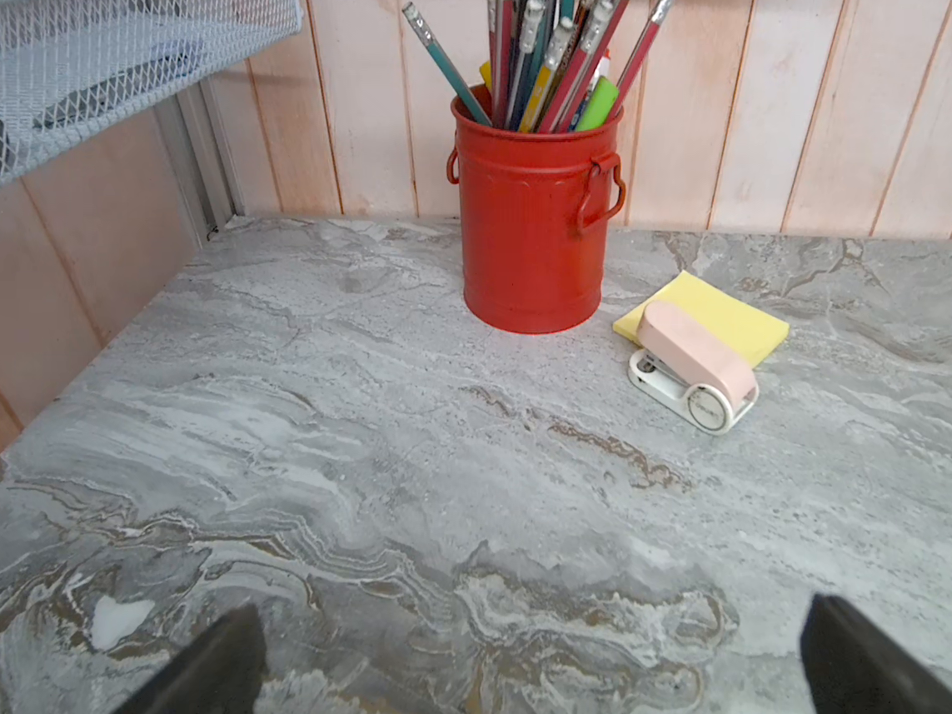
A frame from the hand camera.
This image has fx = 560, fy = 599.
[request] If you pan a magnifier downward starting at the photo's top edge, which of the red pencil cup near x=534, y=231 or the pink stapler near x=696, y=368 does it pass over first? Answer in JSON.
[reply] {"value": "the red pencil cup"}
[request] If a robot sorting these two by position mixed up its rule and ordered them right-to-left instead of left-to-right, which comes first, the pink stapler near x=696, y=368 or the red pencil cup near x=534, y=231? Answer in JSON.
[reply] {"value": "the pink stapler"}
[request] Told to pick the object farther right in the photo, which should the robot choose: the red pencil cup near x=534, y=231 or the pink stapler near x=696, y=368? Answer in JSON.
[reply] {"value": "the pink stapler"}
